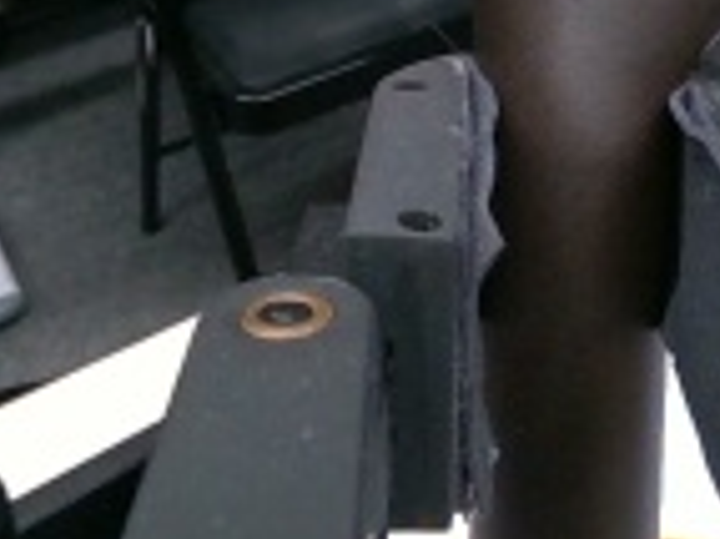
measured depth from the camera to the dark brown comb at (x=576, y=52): 9.6 cm
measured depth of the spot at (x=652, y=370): 10.7 cm
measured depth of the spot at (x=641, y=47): 9.5 cm
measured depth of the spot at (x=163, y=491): 6.3 cm
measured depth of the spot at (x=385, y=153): 9.1 cm
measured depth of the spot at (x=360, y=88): 99.5 cm
